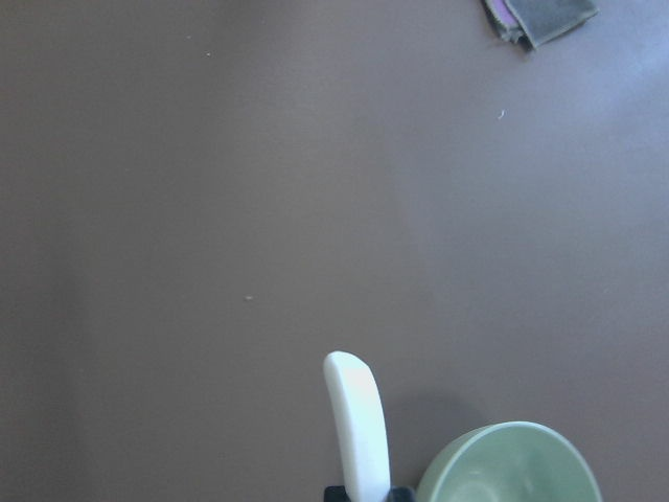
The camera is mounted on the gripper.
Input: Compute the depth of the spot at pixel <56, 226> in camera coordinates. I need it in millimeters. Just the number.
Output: 290
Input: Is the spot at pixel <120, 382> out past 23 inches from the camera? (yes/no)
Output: No.
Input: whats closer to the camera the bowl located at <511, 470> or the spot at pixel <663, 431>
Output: bowl located at <511, 470>
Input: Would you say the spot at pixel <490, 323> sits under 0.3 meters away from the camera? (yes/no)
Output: No.
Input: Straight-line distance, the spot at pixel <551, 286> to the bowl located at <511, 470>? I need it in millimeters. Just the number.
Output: 166
